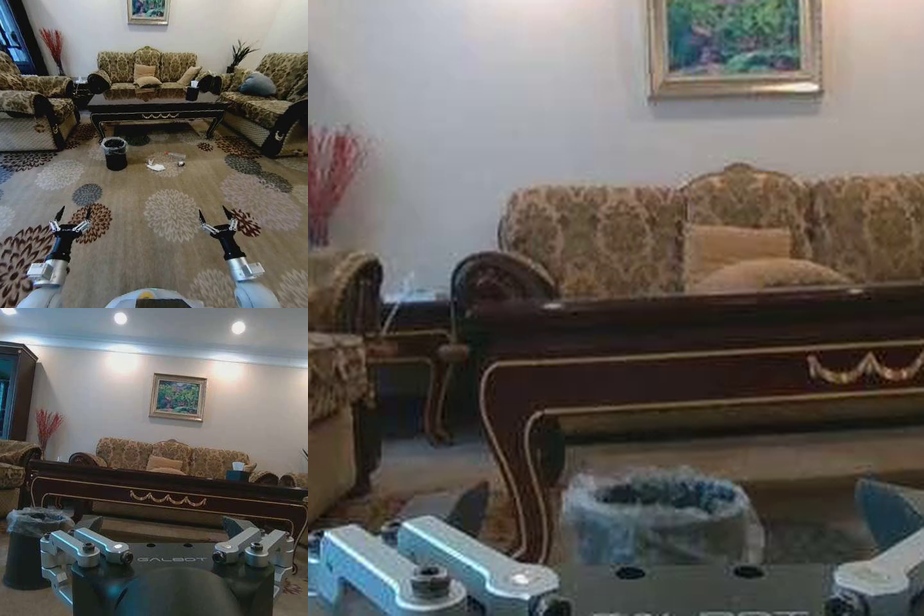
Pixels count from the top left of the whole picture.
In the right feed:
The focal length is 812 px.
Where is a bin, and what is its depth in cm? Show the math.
Pixel: (623, 521)
Edge pixels: (564, 522), (755, 513)
Span in the image = sqrt((755 - 564)^2 + (522 - 513)^2) = 191 px
True span: about 24.1 cm
Depth = focal length * true span / span in the image = 812 * 24.1 / 191 = 102.5 cm
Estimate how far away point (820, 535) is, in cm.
170.6
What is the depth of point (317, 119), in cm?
360.0
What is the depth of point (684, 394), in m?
1.52
